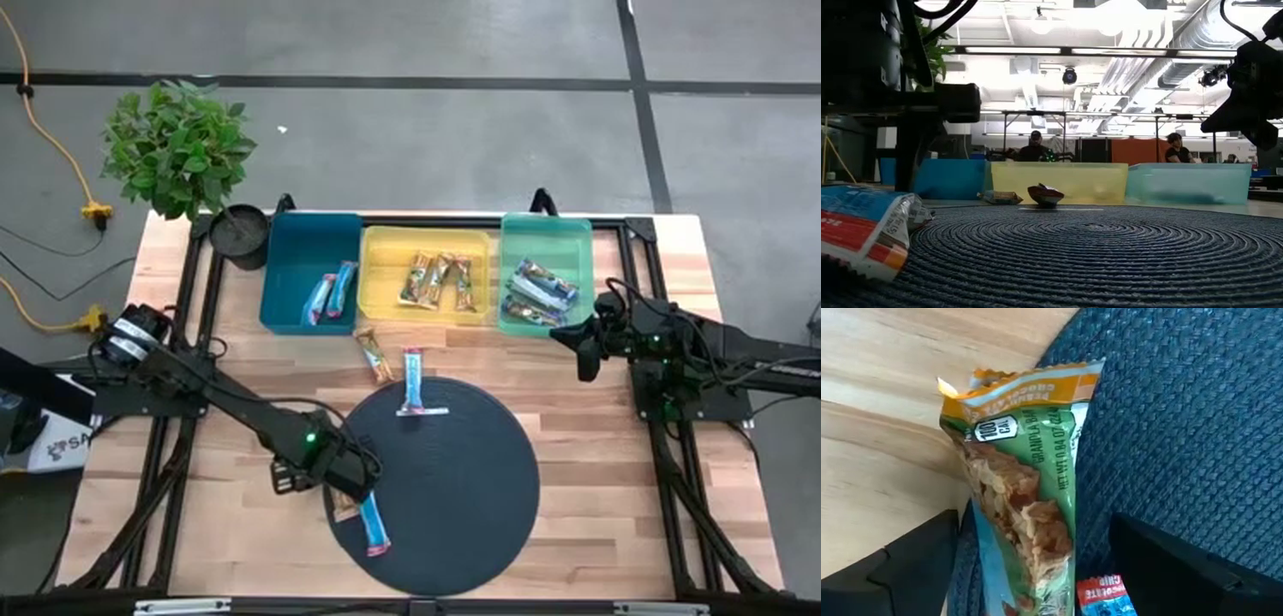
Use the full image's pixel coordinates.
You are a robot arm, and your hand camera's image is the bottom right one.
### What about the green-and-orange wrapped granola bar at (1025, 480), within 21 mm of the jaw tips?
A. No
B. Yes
A.

